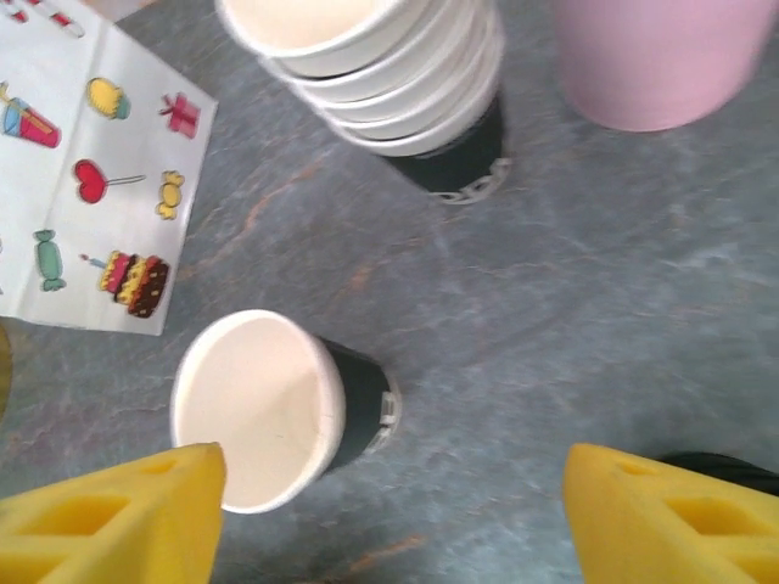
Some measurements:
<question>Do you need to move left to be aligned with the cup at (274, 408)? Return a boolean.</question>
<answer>True</answer>
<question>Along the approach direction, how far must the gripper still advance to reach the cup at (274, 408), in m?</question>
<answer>Roughly 0.121 m</answer>
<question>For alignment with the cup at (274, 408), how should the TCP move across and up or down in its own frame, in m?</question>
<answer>Left by 0.061 m; down by 0.088 m</answer>
